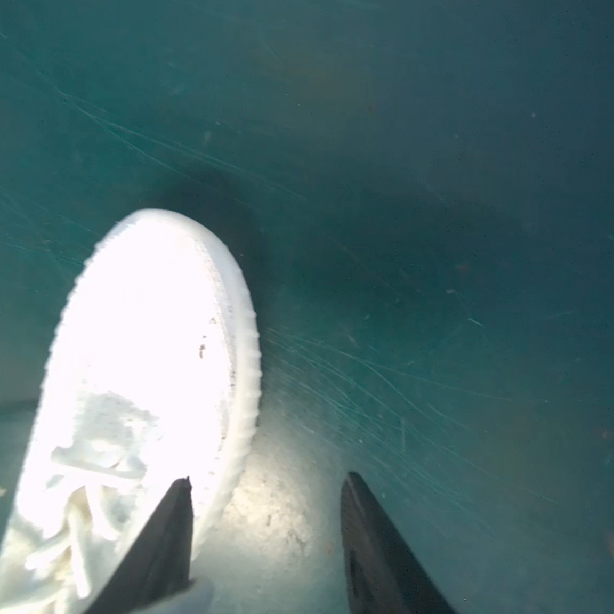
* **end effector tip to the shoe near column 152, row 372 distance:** 2.5 inches
